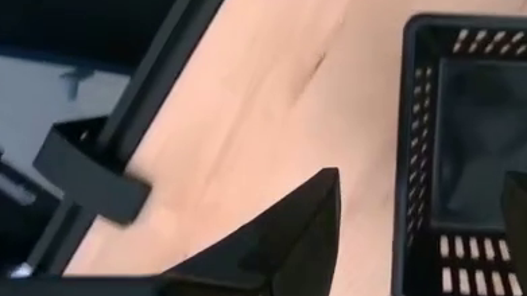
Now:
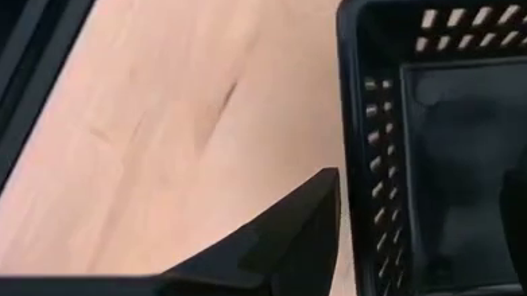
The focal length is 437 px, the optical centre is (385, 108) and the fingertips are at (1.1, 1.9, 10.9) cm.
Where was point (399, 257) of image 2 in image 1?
[422, 192]
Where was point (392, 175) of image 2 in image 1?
[425, 135]
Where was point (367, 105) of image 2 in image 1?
[419, 86]
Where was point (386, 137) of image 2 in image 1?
[424, 109]
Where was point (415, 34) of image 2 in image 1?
[454, 41]
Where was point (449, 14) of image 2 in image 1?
[477, 32]
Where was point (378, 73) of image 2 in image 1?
[424, 64]
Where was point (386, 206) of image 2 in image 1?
[418, 155]
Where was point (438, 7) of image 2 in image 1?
[471, 28]
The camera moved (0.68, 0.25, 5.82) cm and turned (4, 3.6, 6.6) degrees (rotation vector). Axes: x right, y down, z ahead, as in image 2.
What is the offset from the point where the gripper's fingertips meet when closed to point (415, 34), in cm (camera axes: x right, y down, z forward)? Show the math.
Same point in image 1: (454, 41)
Lens distortion: small
Without the rotation = (454, 41) rotated by (-4, -3.6, -6.6) degrees = (419, 66)
Disparity in y = 66 − 34 = 32 px
Pixels from centre = 66 − 108 = -42 px
Depth = (focal length × move down − pixels from centre × move ahead) ÷ disparity = (437 × 0.25 − (-42) × 5.82) ÷ 32 = (109.25 − (-244.44)) ÷ 32 = 353.69 ÷ 32 = 11.1 cm
Right of the camera = (x − centre x) × depth ÷ focal length = (415 − 385) × 11.1 ÷ 437 = 0.8 cm
Down from the camera = (y − centre y) × depth ÷ focal length = (34 − 108) × 11.1 ÷ 437 = -1.9 cm
Offset = (right, down, depth) − fingertips = (0.8, -1.9, 11.1) − (1.1, 1.9, 10.9) = (-0.3, -3.8, 0.2) cm
Would closing now pinch that exact spot? no
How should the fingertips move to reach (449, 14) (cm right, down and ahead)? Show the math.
Same point in image 1: (477, 32)
Lens distortion: small
Without the rotation = (477, 32) rotated by (-4, -3.6, -6.6) degrees = (441, 55)
Disparity in y = 55 − 14 = 41 px
Pixels from centre = 55 − 108 = -53 px
Depth = (focal length × move down − pixels from centre × move ahead) ÷ disparity = (437 × 0.25 − (-53) × 5.82) ÷ 41 = (109.25 − (-308.46)) ÷ 41 = 417.71 ÷ 41 = 10.2 cm
Right of the camera = (x − centre x) × depth ÷ focal length = (449 − 385) × 10.2 ÷ 437 = 1.5 cm
Down from the camera = (y − centre y) × depth ÷ focal length = (14 − 108) × 10.2 ÷ 437 = -2.2 cm
Offset = (right, down, depth) − fingertips = (1.5, -2.2, 10.2) − (1.1, 1.9, 10.9) = (0.4, -4.1, -0.7) cm
Would closing now pinch that exact spot? no
